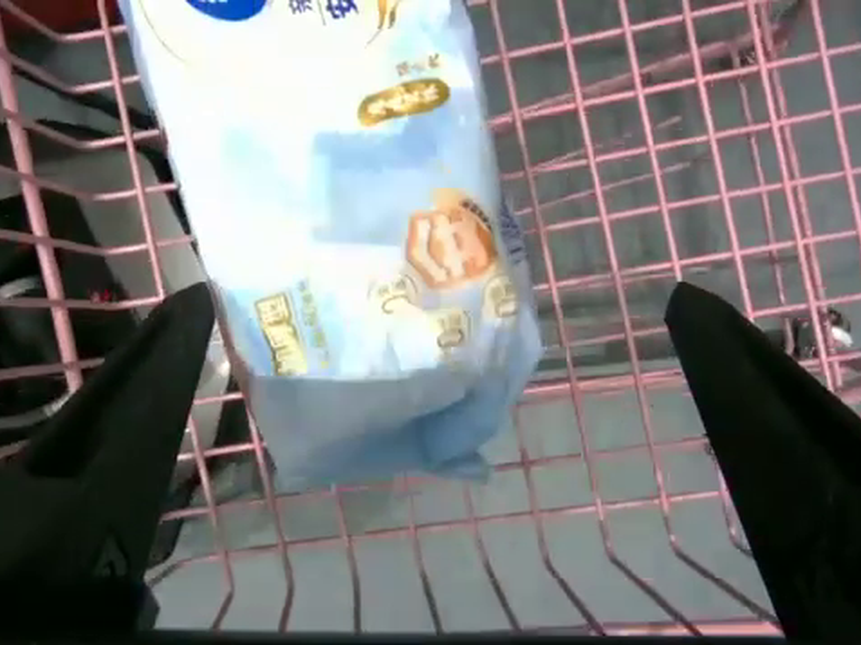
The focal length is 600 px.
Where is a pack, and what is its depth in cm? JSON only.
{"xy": [356, 235], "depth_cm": 13.5}
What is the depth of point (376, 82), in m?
0.136
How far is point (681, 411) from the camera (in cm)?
80.3
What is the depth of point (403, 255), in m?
0.135
